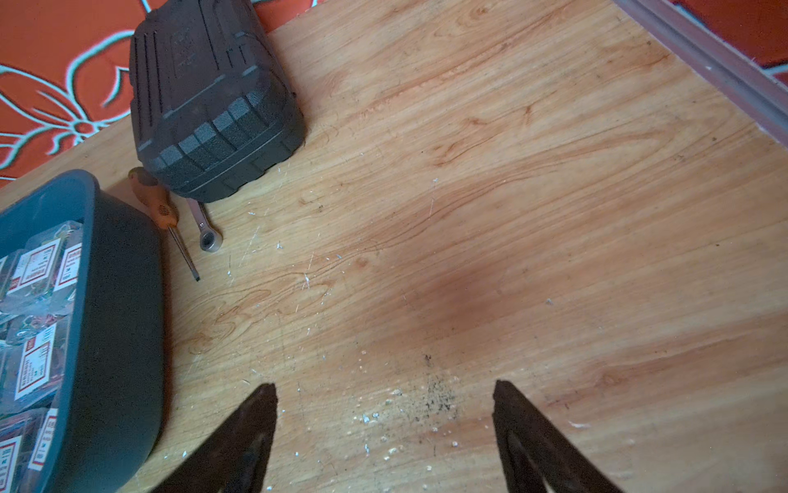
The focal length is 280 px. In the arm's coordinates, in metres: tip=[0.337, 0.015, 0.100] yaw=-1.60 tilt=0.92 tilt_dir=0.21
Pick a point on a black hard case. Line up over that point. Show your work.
Black hard case: at (205, 94)
Going straight down, the gripper lands at: (428, 388)
Error right in the image ≈ -0.161 m
Error up in the image ≈ 0.204 m
Image right, in the arm's axes = (cos(yaw), sin(yaw)) = (cos(-1.60), sin(-1.60)) = (-0.029, -1.000)
Image up, in the arm's axes = (-sin(yaw), cos(yaw)) = (1.000, -0.029)
Move = error right × image right + error up × image up = -0.161 × (-0.029, -1.000) + 0.204 × (1.000, -0.029) = (0.209, 0.155) m
New position = tip + move = (0.337, 0.015) + (0.209, 0.155) = (0.546, 0.170) m
Distance to move = √(0.209² + 0.155²) = 0.260 m
Lined up already (within 0.02 m)? 0.260 ≥ 0.02, so no
